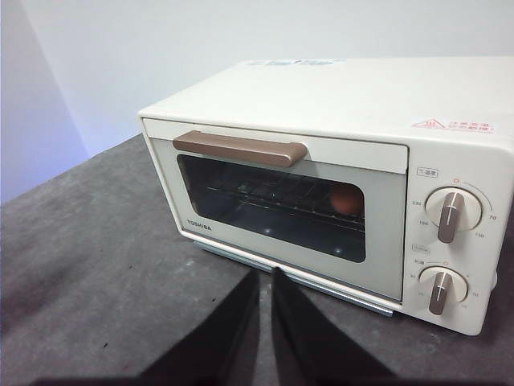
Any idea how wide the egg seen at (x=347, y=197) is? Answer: I'd estimate 0.030 m.
